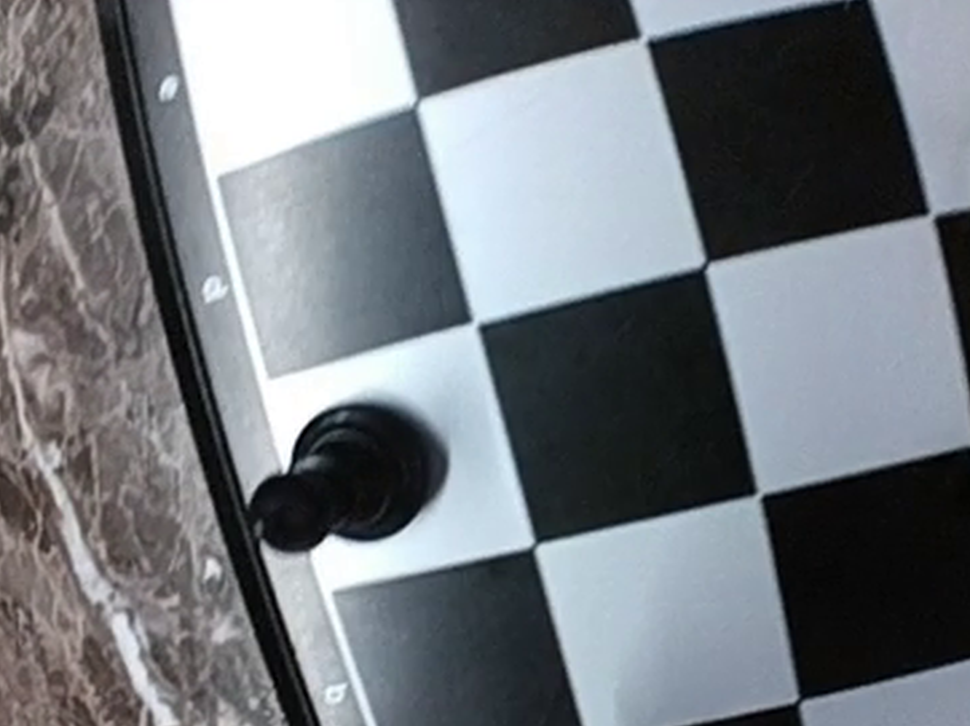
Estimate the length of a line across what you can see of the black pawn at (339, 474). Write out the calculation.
Real size ≈ 1.7 cm
Edge pixels: (330, 411), (349, 536)
Size in pixels = √((349 − 330)² + (536 − 411)²) = 126 px
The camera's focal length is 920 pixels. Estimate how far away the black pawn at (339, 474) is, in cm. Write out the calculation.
Depth = focal length × real size / size in pixels = 920 × 1.7 / 126 = 12.4 cm
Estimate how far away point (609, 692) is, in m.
0.130
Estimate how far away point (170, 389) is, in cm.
14.7
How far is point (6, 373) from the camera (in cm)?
15.1
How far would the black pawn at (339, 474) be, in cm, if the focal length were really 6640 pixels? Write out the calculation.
Depth = focal length × real size / size in pixels = 6640 × 1.7 / 126 = 89.6 cm
